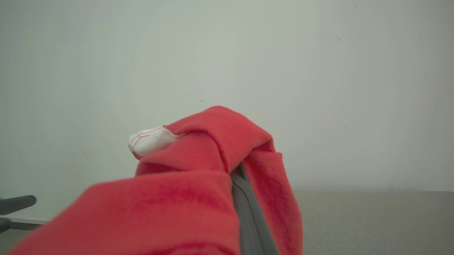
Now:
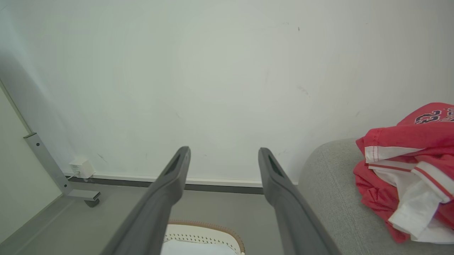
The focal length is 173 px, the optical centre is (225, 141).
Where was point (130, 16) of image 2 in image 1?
[56, 64]
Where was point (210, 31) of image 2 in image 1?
[132, 95]
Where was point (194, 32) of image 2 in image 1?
[117, 93]
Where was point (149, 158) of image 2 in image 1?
[46, 201]
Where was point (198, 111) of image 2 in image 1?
[111, 160]
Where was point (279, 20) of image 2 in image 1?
[190, 101]
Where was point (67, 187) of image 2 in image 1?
out of view
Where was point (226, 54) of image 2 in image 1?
[144, 116]
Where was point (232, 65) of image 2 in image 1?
[149, 126]
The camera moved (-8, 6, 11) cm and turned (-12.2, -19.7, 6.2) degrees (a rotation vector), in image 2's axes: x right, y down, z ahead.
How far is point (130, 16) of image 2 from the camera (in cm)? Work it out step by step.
Match in image 1: (56, 64)
Lens distortion: too large to triangulate
Depth by eye ≈ 50.0 cm
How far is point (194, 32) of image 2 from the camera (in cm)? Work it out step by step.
Match in image 1: (117, 93)
Lens distortion: small
Without the rotation = (117, 93) rotated by (12.2, 19.7, -6.2) degrees = (177, 69)
Shift in y = 69 − 32 = 37 px
Pixels from centre = 69 − 141 = -72 px
Depth = (focal length × move down − pixels from centre × move ahead) / shift = (173 × 6 − (-72) × 11) / 37 = (1038 − (-792)) / 37 = 1830 / 37 = 49.5 cm
